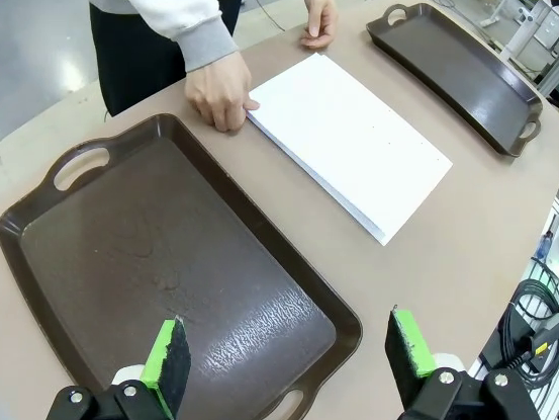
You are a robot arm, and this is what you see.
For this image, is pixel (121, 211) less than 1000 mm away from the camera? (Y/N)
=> Y
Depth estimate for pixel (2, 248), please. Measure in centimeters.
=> 34.6 cm
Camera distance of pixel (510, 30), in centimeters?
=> 266.5 cm
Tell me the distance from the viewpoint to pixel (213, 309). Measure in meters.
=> 0.392 m
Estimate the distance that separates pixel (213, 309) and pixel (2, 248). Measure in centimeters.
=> 26.9 cm
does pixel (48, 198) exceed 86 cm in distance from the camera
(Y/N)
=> N
